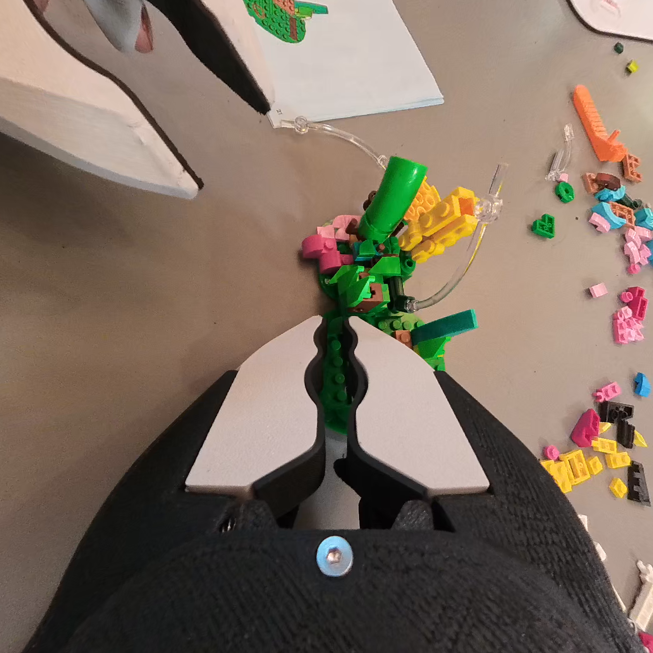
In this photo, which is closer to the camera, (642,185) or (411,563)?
(411,563)

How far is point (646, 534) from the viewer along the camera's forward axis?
0.591 ft

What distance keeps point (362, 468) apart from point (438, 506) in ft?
0.057

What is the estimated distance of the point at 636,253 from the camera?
23.7cm

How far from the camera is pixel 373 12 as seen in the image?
21.8 centimetres

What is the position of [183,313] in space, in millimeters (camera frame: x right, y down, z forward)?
(-62, -5, 138)

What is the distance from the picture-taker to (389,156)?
19.3 cm

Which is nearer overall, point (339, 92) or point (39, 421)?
point (39, 421)

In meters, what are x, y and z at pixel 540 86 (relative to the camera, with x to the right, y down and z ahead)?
(0.174, -0.193, 0.257)

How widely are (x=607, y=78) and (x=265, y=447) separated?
439 mm

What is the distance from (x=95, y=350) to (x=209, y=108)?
130 mm

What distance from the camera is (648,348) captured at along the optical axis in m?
0.222

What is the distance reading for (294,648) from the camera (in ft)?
0.128

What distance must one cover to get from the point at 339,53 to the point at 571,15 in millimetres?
271

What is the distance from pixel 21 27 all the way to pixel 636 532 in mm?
329

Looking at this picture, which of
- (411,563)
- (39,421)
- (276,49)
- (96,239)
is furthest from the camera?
(276,49)

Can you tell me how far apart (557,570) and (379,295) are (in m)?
0.099

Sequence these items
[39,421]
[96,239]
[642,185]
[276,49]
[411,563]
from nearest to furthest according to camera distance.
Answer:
1. [411,563]
2. [39,421]
3. [96,239]
4. [276,49]
5. [642,185]

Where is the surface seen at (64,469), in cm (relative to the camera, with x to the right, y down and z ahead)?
(-9.4, 5.2, 11.3)

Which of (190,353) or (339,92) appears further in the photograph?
(339,92)

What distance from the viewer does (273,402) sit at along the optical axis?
0.274 ft

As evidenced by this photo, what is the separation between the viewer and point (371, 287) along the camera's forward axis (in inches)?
5.14

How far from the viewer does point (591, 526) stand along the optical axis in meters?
0.171
